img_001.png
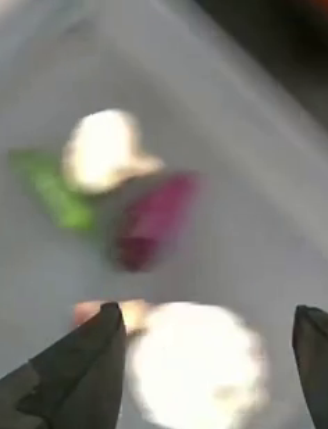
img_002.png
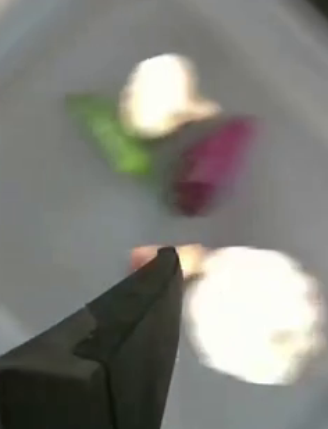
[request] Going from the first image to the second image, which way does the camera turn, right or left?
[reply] left
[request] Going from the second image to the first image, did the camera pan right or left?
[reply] right
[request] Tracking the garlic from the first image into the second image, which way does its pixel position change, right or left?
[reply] right
